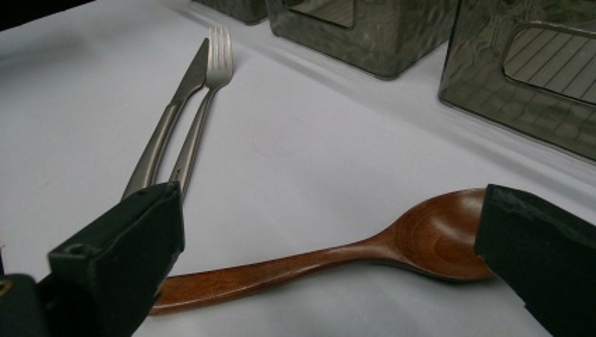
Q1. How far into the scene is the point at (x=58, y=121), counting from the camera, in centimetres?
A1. 25.9cm

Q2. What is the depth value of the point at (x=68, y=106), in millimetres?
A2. 273mm

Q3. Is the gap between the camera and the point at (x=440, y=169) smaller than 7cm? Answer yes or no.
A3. no

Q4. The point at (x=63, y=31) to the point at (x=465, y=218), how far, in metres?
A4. 0.502m

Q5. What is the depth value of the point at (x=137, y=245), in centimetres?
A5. 6.5cm

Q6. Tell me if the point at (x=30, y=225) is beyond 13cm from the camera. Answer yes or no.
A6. yes

